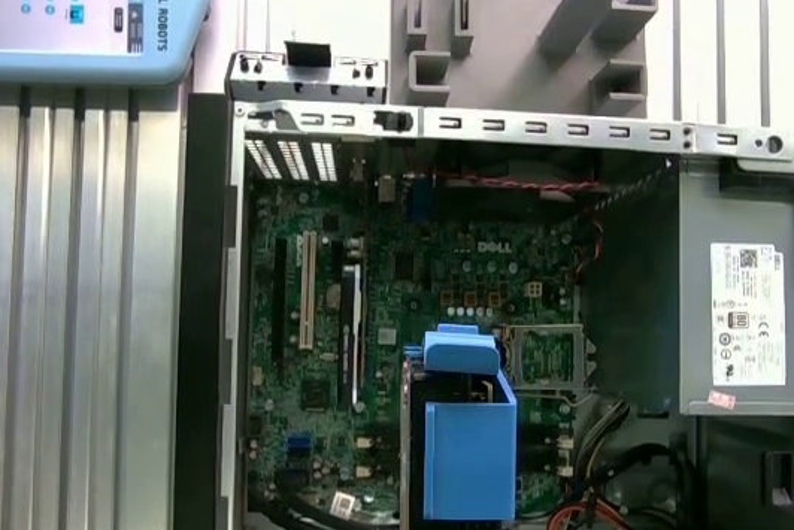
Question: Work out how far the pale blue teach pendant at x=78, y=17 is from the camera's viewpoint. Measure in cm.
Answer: That's 42.3 cm.

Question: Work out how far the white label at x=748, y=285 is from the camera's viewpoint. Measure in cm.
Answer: That's 32.1 cm.

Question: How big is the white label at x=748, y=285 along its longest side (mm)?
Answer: Approximately 77 mm.

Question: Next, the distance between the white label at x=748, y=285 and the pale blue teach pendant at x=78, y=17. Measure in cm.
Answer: 48.2 cm or so.

